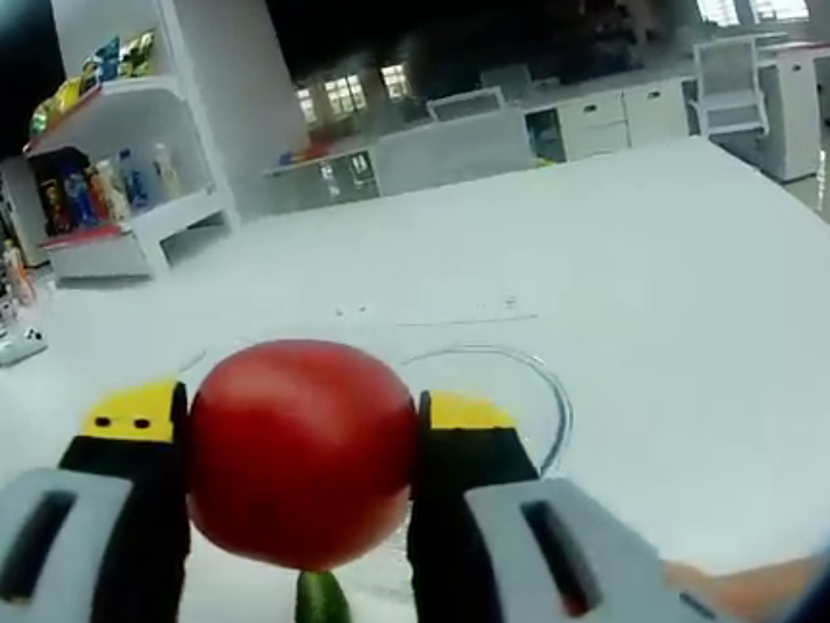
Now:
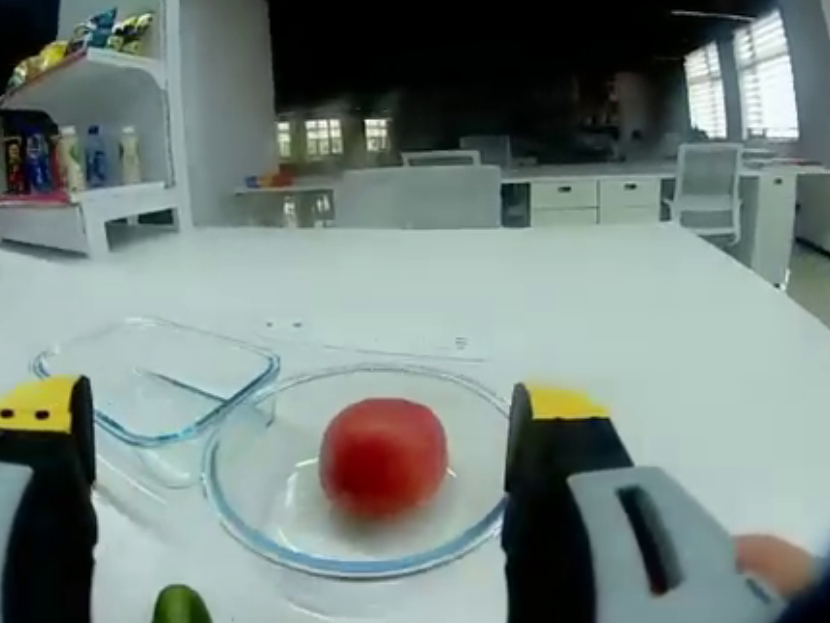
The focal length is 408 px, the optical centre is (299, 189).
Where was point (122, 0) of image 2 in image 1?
[121, 25]
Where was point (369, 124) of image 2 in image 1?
[387, 72]
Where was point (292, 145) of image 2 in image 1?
[316, 109]
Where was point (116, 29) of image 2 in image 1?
[123, 56]
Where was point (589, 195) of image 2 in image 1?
[616, 110]
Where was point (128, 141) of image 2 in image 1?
[162, 158]
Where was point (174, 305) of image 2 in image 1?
[247, 311]
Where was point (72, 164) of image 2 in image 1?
[115, 195]
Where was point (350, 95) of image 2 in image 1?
[362, 51]
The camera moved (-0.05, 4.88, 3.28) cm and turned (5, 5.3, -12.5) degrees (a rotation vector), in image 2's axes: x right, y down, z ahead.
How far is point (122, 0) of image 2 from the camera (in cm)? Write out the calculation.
Match in image 1: (121, 25)
Lens distortion: too large to triangulate
Estimated depth: about 123.7 cm
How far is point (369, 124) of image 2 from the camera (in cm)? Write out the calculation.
Match in image 1: (387, 72)
Lens distortion: small
Without the rotation = (387, 72) rotated by (-5, -5.3, 12.5) degrees = (366, 128)
Shift in y = 128 - 124 = 4 px, too small to triangulate
Estimated depth: about 385.6 cm
